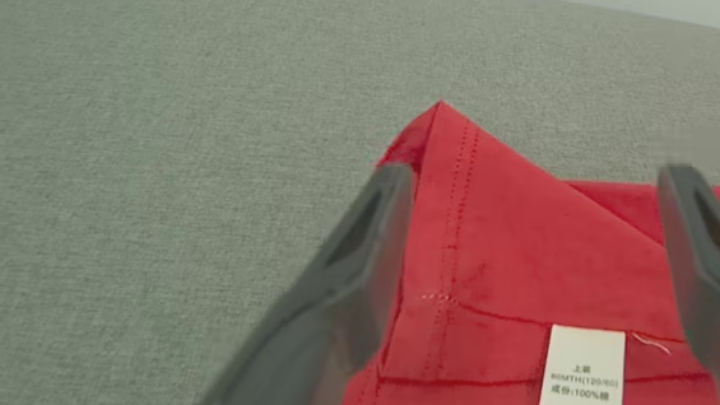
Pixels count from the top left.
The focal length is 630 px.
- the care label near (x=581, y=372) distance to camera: 19.1 cm
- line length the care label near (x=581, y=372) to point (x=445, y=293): 4.9 cm
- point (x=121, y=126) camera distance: 28.9 cm
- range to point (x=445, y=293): 20.2 cm
